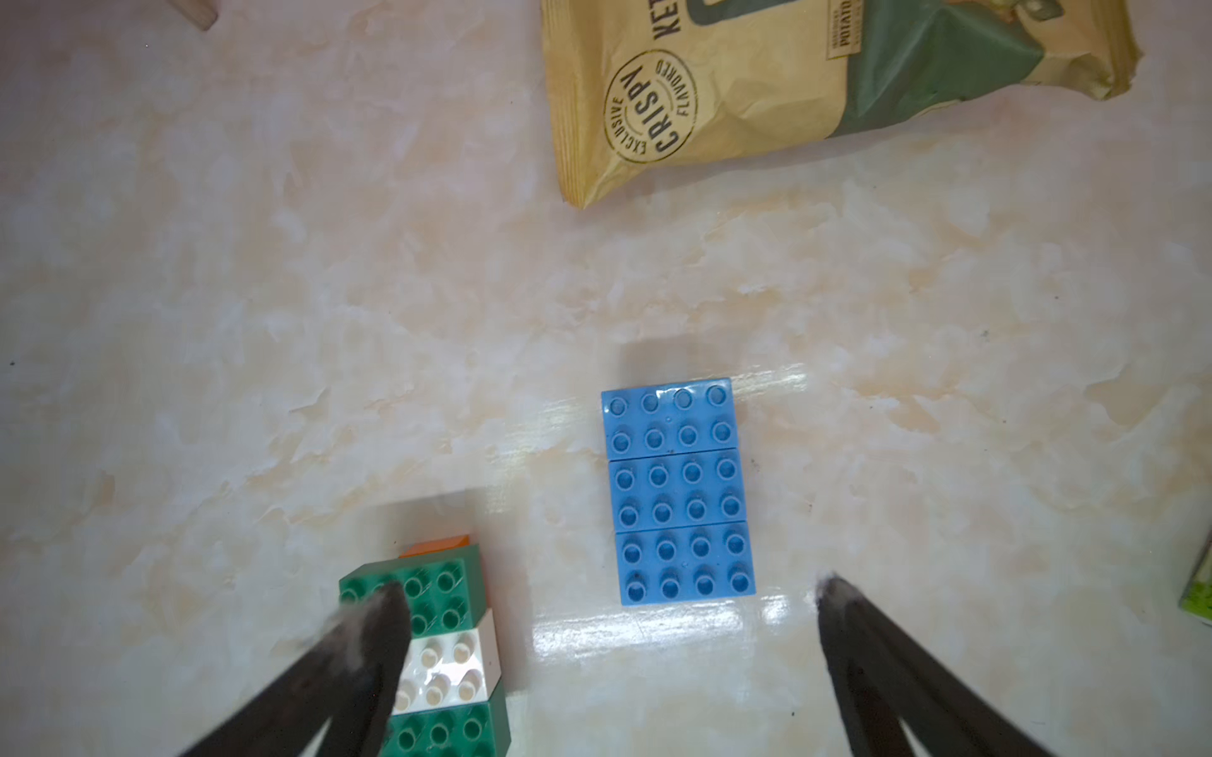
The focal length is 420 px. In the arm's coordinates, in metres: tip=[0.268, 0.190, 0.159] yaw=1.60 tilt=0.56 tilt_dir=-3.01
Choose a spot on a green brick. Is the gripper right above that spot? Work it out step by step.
Green brick: pixel (444, 576)
Going straight down, the gripper lands at: (623, 505)
Offset right in the image ≈ -0.087 m
Offset up in the image ≈ -0.032 m
Image right, in the arm's axes = (cos(yaw), sin(yaw)) = (cos(1.60), sin(1.60)) = (-0.029, 1.000)
Image up, in the arm's axes = (-sin(yaw), cos(yaw)) = (-1.000, -0.029)
Move = offset right * image right + offset up * image up = -0.087 * (-0.029, 1.000) + (-0.032) * (-1.000, -0.029) = (0.035, -0.086) m
Goal = tip + move = (0.268, 0.190) + (0.035, -0.086) = (0.303, 0.104) m
Distance to move = sqrt(0.035^2 + (-0.086)^2) = 0.093 m
Lined up (within 0.02 m)? 0.093 >= 0.02, so no
